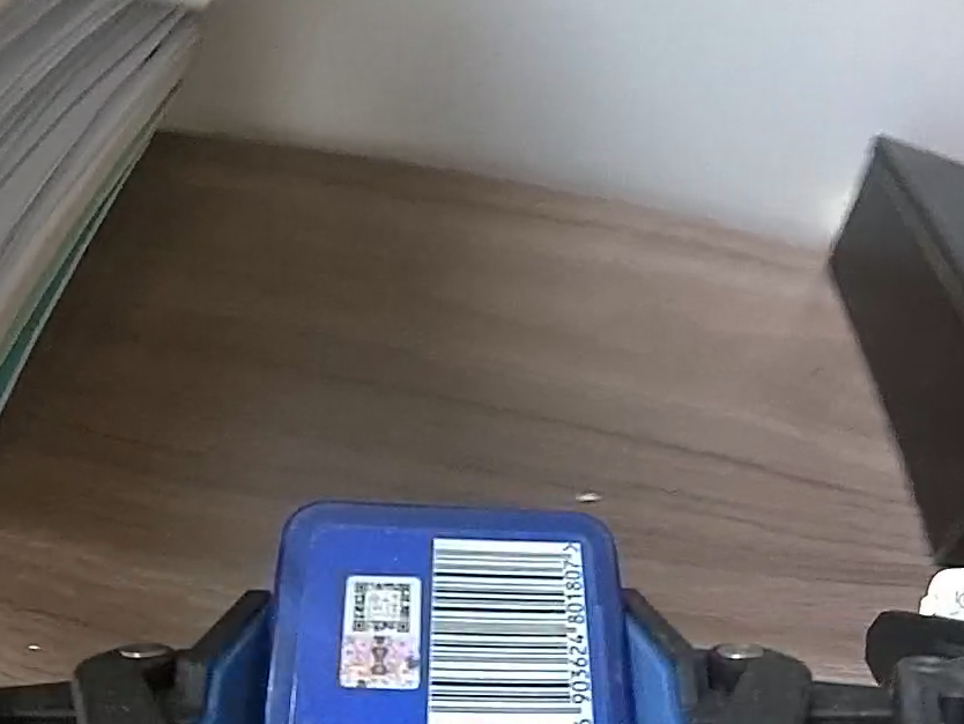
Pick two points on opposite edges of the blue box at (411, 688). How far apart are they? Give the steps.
Physical size ≈ 5.2 cm
Endpoints: (267, 690), (629, 687)
Apparent size = √((629 − 267)² + (690 − 687)²) = 362 px
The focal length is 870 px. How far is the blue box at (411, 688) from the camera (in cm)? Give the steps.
Distance = focal length × physical size / apparent size = 870 × 5.2 / 362 = 12.5 cm
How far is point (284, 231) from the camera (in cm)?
35.2
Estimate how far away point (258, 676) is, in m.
0.123
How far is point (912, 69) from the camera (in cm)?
35.1
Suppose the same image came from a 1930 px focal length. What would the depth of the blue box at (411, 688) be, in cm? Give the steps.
Distance = focal length × physical size / apparent size = 1930 × 5.2 / 362 = 27.7 cm
